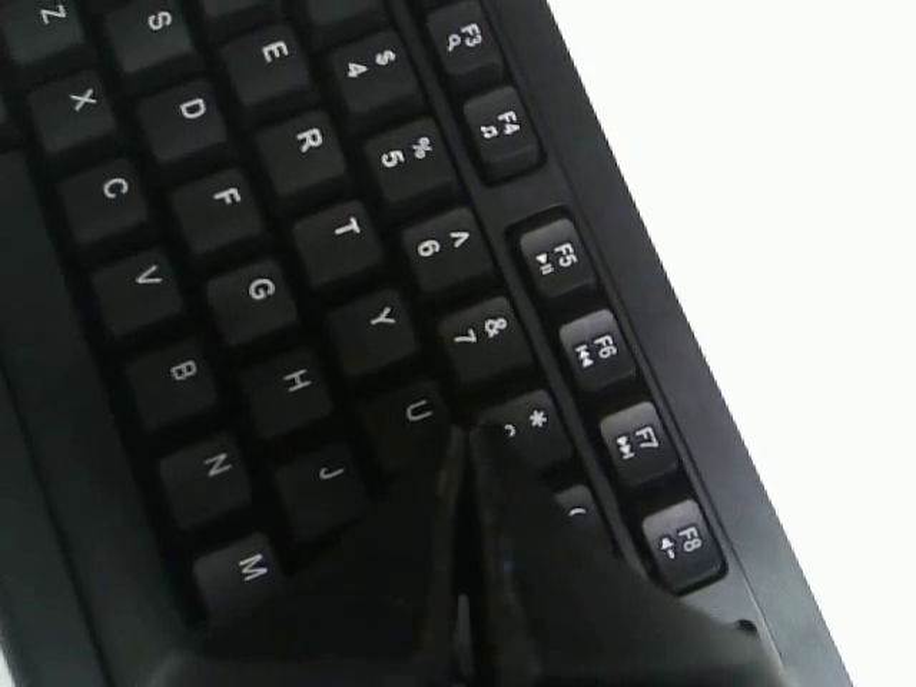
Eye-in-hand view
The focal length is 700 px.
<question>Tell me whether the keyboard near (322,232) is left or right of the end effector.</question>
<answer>left</answer>
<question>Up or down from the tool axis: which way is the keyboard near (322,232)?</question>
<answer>up</answer>
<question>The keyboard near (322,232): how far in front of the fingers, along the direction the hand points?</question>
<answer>about 1.2 in</answer>
